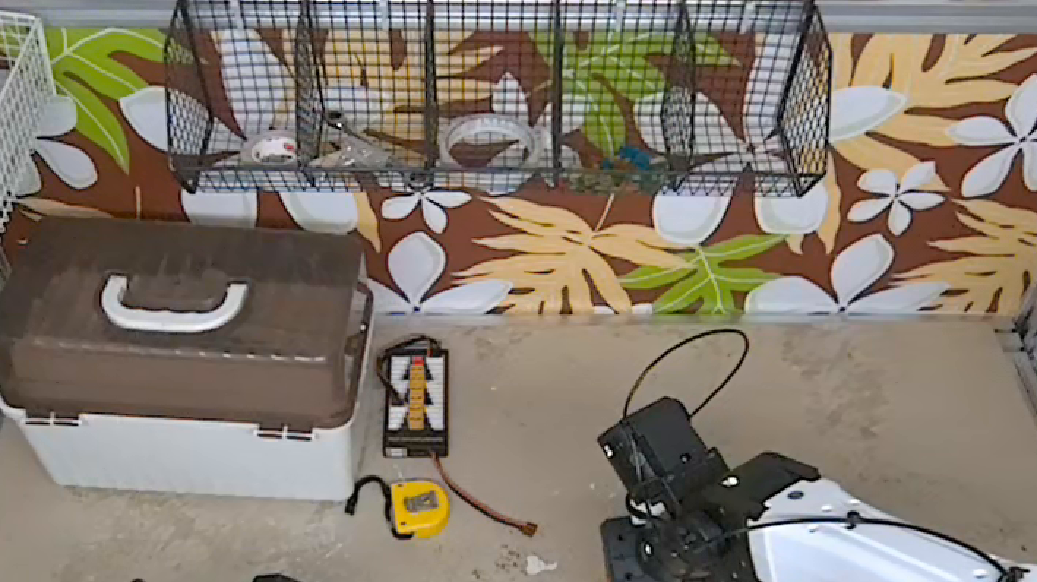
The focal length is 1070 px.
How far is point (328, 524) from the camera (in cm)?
105.7
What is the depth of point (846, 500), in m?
0.64
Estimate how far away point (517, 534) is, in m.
1.05
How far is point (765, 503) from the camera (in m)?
0.66
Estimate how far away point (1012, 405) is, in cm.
116.8
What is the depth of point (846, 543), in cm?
61.1
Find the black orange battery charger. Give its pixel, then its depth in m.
(414, 397), 1.140 m
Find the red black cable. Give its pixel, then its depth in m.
(530, 528), 1.053 m
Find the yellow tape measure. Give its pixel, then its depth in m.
(419, 509), 1.039 m
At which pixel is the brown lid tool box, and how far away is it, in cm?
(190, 395), 97.2 cm
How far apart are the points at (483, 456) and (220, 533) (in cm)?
27.5
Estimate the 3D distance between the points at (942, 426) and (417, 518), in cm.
56.7
